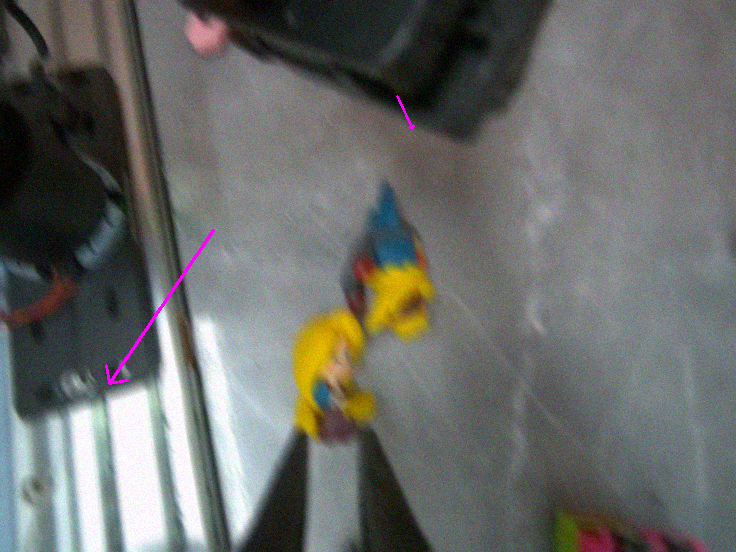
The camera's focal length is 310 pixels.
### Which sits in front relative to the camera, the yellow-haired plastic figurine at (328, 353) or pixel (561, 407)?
Closer: the yellow-haired plastic figurine at (328, 353)

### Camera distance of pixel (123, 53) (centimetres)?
19.7 centimetres or so.

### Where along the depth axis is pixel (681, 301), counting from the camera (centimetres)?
About 21.9 centimetres.

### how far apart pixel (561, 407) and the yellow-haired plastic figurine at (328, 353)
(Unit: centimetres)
Around 14.2 centimetres.

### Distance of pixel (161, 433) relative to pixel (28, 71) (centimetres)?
That's roughly 24.5 centimetres.

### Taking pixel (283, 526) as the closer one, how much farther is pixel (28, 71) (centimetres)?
Estimated 12.2 centimetres.

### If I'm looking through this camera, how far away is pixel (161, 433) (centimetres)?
Roughly 15.9 centimetres.

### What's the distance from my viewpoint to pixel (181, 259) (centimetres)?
Roughly 17.5 centimetres from the viewpoint.

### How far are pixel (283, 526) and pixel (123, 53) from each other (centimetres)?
Just about 28.5 centimetres.

